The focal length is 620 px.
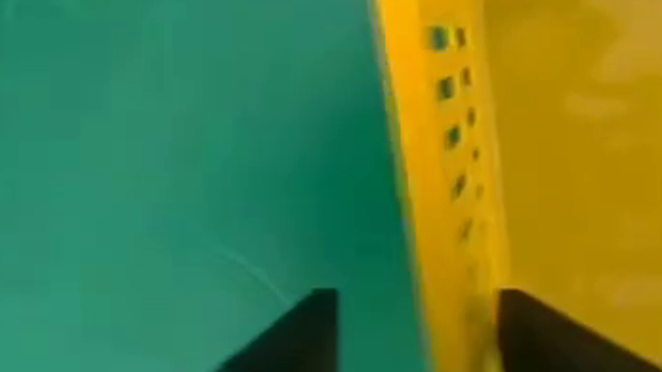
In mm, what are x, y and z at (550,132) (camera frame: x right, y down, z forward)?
(46, -11, 128)

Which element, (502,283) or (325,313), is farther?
(502,283)

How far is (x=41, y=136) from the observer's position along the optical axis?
0.146 m

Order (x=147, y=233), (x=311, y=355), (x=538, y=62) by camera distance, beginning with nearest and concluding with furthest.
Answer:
(x=311, y=355)
(x=538, y=62)
(x=147, y=233)

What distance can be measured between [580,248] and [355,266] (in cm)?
5.0

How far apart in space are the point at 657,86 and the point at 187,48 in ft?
0.322

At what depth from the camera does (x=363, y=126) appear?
0.134 metres

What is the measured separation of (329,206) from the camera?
0.456 ft

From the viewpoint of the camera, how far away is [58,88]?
0.467 feet

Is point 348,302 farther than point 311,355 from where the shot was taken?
Yes

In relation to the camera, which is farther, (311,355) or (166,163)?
(166,163)

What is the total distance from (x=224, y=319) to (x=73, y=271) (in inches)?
1.52

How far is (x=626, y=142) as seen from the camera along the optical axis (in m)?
0.126

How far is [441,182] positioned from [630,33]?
0.235 ft

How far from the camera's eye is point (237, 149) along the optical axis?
0.139 metres

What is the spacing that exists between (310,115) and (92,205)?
56 mm

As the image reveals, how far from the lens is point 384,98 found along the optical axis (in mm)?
132

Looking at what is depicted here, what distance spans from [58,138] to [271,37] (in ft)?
0.182

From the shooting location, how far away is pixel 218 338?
150 mm

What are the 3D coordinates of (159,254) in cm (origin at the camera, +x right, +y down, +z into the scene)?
(-4.0, 1.6, 14.8)

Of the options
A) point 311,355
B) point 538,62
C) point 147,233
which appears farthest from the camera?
point 147,233

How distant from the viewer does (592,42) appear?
0.123 m

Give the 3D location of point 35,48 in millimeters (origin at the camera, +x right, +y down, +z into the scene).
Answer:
(-66, -30, 141)
